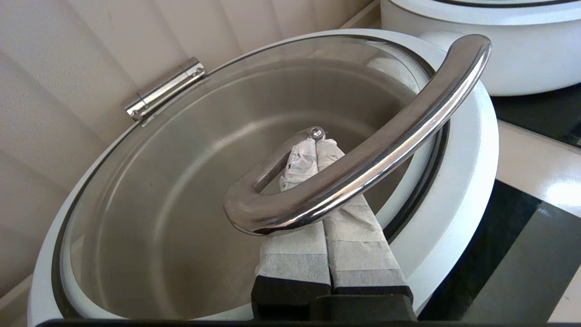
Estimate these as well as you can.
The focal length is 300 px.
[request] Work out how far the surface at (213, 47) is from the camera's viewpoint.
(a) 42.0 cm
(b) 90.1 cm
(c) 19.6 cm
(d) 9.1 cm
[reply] a
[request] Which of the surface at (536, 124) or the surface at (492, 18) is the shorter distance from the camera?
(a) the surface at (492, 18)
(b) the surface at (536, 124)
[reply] a
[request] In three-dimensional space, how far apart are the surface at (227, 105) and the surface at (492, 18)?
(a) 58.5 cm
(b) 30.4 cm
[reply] b
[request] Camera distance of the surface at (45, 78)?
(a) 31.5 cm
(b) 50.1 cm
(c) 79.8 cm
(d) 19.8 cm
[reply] a
